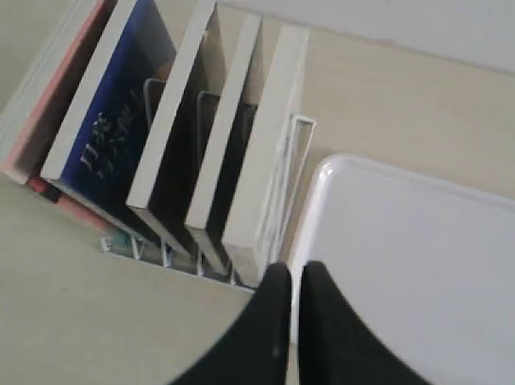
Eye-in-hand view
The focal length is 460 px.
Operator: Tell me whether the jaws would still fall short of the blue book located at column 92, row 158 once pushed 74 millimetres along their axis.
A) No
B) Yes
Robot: B
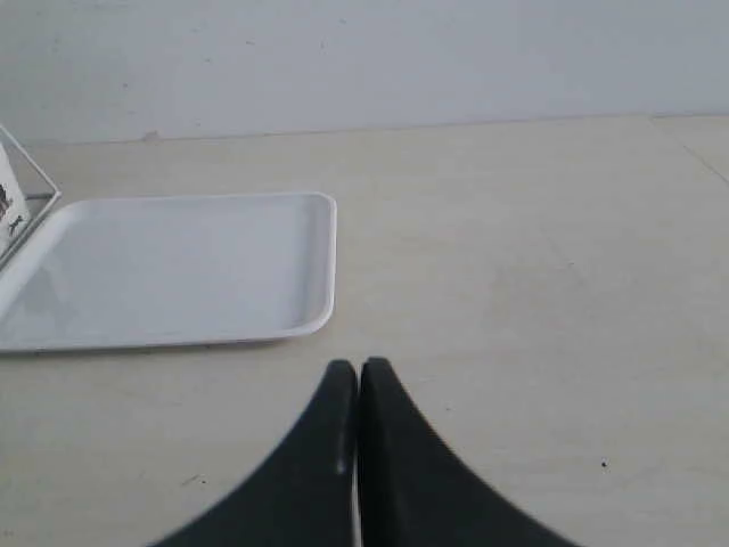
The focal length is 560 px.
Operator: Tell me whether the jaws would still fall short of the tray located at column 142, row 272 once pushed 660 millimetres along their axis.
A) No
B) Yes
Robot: A
